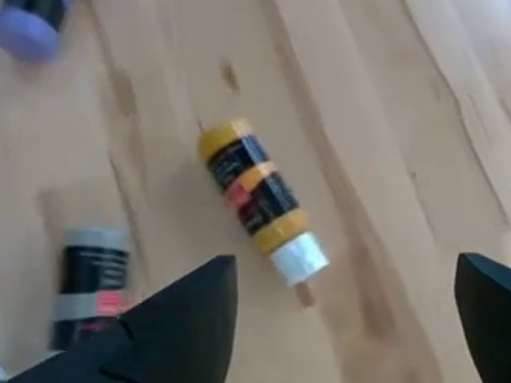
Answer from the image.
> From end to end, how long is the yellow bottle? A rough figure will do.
4 inches.
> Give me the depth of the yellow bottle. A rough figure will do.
11 inches.
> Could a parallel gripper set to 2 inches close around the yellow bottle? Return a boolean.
True
